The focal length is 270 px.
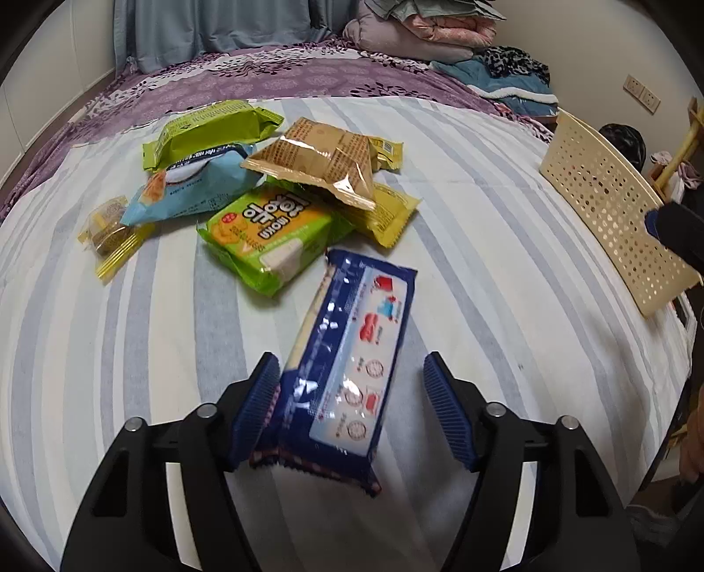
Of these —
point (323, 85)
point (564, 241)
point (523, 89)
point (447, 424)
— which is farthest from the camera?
point (523, 89)

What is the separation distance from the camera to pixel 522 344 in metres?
0.140

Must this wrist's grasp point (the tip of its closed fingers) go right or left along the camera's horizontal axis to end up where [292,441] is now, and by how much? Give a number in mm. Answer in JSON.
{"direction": "left", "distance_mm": 23}

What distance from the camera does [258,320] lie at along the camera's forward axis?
135 mm

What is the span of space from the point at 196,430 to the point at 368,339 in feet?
0.270

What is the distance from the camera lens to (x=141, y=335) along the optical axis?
4.68 inches

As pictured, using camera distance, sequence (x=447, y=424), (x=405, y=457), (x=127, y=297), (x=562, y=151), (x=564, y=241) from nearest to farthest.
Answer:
(x=447, y=424)
(x=405, y=457)
(x=127, y=297)
(x=564, y=241)
(x=562, y=151)

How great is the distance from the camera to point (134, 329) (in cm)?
12.0

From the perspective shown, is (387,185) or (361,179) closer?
(361,179)

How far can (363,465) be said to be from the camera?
9.4 cm

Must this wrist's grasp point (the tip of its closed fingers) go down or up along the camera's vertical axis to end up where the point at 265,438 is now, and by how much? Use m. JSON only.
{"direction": "down", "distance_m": 0.027}

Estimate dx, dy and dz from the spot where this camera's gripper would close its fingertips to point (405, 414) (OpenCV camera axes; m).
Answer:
(0.027, 0.024, -0.015)

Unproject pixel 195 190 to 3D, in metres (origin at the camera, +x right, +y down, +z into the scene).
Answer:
(-0.100, -0.064, 0.148)

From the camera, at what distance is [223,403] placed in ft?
0.254

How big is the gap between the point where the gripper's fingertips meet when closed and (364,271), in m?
0.046

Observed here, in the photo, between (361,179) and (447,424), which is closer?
(447,424)

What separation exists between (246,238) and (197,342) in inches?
2.40

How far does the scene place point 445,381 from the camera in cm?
9.2

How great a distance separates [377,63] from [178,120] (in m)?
0.921

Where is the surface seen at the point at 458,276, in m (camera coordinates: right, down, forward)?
(0.070, -0.008, 0.164)

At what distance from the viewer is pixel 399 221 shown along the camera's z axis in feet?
0.568

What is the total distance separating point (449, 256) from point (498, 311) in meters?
0.050

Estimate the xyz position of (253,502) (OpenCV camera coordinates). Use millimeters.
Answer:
(-42, 93, 85)

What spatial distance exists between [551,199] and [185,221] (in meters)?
0.381

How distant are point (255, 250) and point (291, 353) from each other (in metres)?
0.055

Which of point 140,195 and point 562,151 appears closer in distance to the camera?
point 140,195

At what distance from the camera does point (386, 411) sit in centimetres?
11.6
